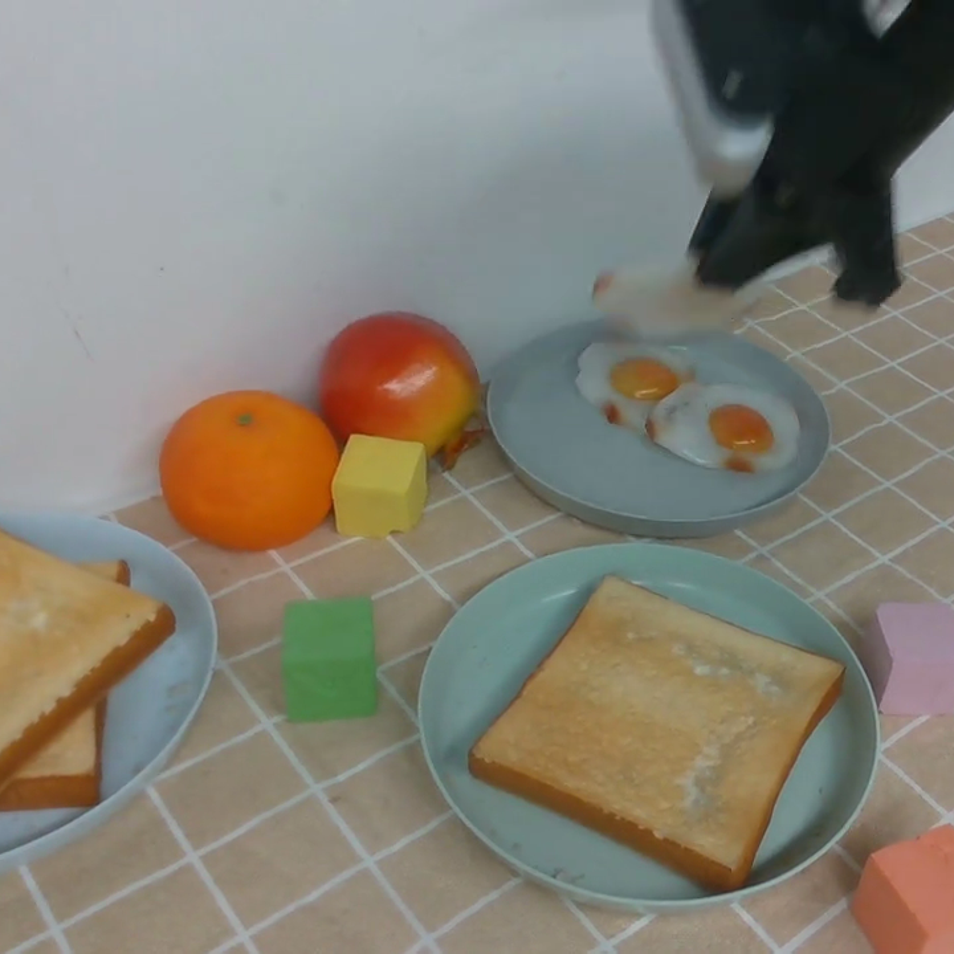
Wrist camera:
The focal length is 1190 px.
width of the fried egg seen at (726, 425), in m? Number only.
0.083
